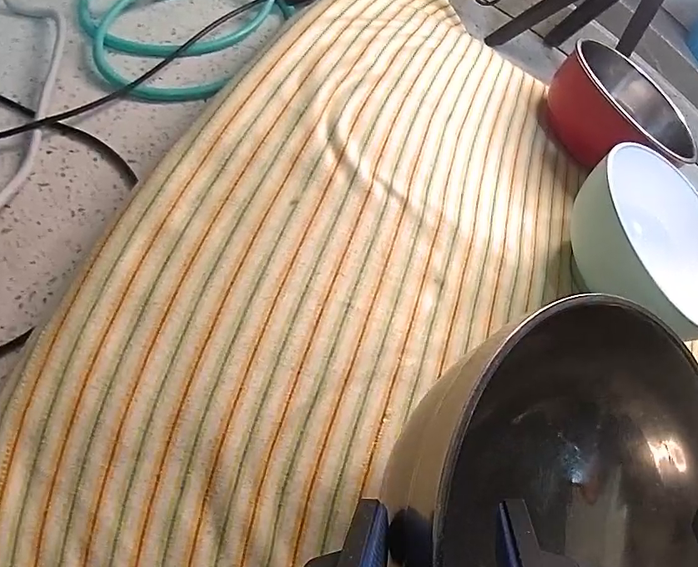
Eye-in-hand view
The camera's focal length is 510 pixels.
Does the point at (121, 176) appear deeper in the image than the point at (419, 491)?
Yes.
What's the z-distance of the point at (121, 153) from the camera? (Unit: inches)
Roughly 9.2 inches.
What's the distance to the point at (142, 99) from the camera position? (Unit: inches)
Around 9.9 inches.
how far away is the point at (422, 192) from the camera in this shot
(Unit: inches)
9.6 inches or so.
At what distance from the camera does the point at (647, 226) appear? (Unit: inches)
About 10.0 inches.
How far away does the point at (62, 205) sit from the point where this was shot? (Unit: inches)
Depth: 8.4 inches.
